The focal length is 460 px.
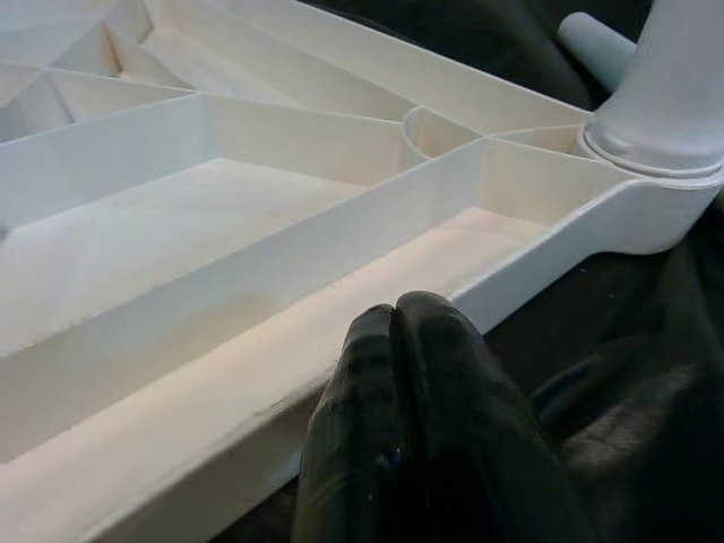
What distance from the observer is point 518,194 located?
0.178 m

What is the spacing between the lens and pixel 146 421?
11.6 centimetres

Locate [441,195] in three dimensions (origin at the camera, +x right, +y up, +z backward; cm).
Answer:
(3.0, 2.7, -17.3)

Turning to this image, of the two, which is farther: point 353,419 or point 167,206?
point 167,206

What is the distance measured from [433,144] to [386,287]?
80mm

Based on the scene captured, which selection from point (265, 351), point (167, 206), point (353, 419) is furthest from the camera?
point (167, 206)

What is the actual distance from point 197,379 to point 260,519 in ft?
0.138

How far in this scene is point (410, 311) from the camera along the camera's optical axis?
82 mm

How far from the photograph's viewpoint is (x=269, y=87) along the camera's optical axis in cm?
23.8

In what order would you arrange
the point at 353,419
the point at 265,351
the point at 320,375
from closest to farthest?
the point at 353,419 < the point at 320,375 < the point at 265,351

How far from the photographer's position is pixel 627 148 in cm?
15.4

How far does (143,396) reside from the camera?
0.398 feet

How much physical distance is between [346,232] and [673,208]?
11.1 centimetres

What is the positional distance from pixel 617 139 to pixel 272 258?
0.123 metres

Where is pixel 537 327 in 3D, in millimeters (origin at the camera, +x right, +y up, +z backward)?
(55, -19, -142)

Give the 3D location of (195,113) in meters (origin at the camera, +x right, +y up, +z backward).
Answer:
(-0.080, 0.073, -0.220)

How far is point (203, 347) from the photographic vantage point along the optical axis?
13.0 cm

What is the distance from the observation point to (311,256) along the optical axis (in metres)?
0.147

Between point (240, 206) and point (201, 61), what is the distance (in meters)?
0.142

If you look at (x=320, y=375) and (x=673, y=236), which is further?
(x=673, y=236)

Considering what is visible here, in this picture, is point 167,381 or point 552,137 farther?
point 552,137

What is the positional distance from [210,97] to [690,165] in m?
0.201

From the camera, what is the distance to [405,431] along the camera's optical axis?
6.1cm
